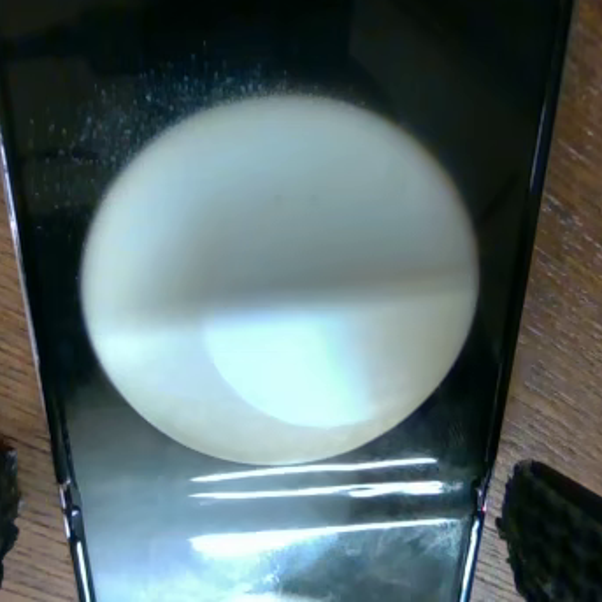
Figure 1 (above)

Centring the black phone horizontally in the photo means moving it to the right.
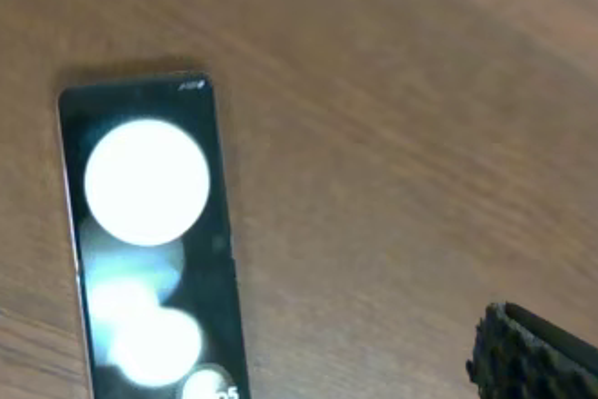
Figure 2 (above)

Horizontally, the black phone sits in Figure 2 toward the left.
